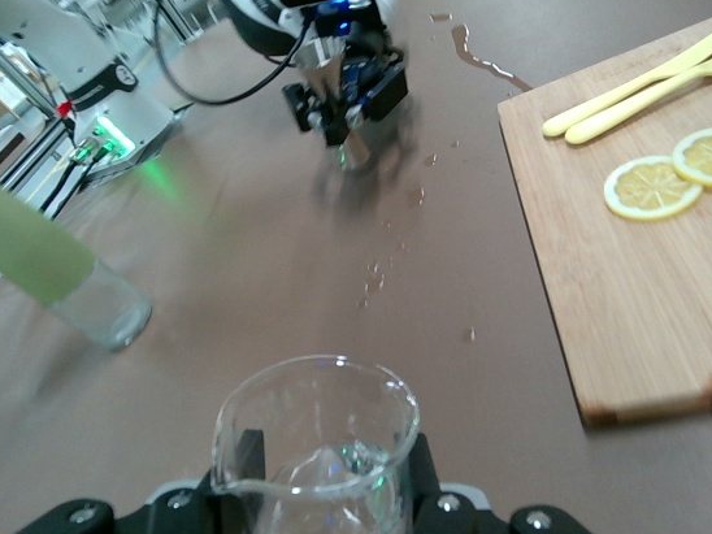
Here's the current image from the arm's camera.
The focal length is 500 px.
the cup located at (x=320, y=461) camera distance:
167 mm.
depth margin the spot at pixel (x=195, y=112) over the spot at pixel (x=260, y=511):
875 mm.
